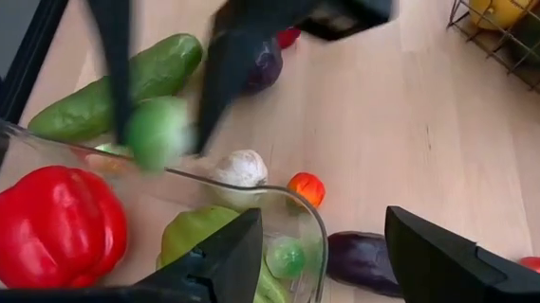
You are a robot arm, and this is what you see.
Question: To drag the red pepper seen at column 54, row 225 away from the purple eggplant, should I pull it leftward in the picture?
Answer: yes

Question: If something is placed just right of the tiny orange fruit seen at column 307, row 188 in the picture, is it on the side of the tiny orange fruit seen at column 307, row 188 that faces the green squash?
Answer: no

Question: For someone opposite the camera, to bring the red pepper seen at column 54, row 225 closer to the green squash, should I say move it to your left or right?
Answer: left

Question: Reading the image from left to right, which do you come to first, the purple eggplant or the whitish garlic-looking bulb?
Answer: the whitish garlic-looking bulb

